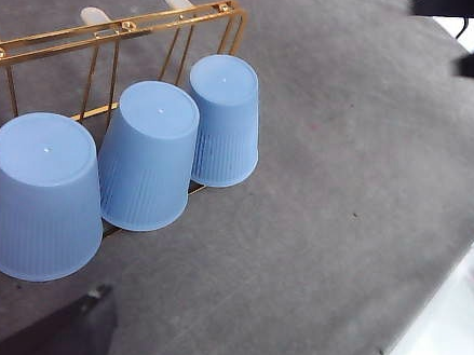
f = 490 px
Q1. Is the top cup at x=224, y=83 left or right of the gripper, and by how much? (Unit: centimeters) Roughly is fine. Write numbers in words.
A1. Left seven centimetres.

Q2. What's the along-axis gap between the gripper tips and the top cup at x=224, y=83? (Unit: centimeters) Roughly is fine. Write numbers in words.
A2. Thirty-one centimetres.

